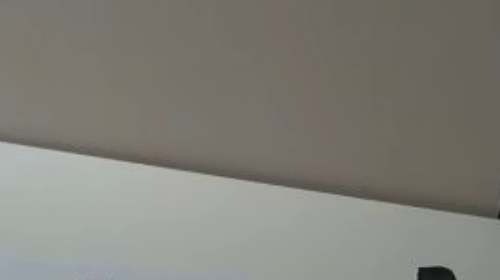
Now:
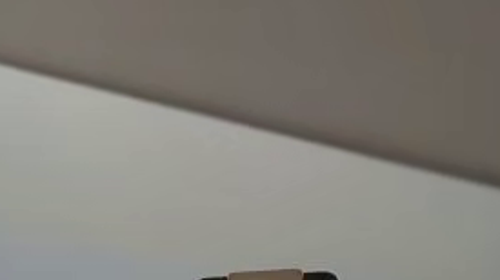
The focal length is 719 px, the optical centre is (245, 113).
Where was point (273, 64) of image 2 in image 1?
[171, 113]
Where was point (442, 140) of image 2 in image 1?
[304, 163]
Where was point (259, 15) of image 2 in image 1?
[157, 75]
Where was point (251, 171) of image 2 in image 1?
[156, 194]
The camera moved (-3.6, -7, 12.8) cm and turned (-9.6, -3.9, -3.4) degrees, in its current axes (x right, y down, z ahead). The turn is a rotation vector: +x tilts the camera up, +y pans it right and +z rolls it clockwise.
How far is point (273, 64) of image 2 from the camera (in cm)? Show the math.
Same point in image 1: (171, 113)
Lens distortion: small
Without the rotation = (171, 113) rotated by (9.6, 3.9, 3.4) degrees = (223, -11)
Disparity in y = -11 - 64 = -75 px
Pixels from centre = -11 - 113 = -124 px
Depth = (focal length * move down - pixels from centre * move ahead) / disparity = (719 * (-7) - (-124) * 12.8) / (-75) = (-5033 - (-1587.2)) / (-75) = -3445.8 / (-75) = 45.9 cm
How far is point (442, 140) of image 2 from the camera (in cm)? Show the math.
Same point in image 1: (304, 163)
Lens distortion: small
Without the rotation = (304, 163) rotated by (9.6, 3.9, 3.4) degrees = (354, 47)
Disparity in y = 47 - 140 = -93 px
Pixels from centre = 47 - 113 = -66 px
Depth = (focal length * move down - pixels from centre * move ahead) / disparity = (719 * (-7) - (-66) * 12.8) / (-93) = (-5033 - (-844.8)) / (-93) = -4188.2 / (-93) = 45.0 cm
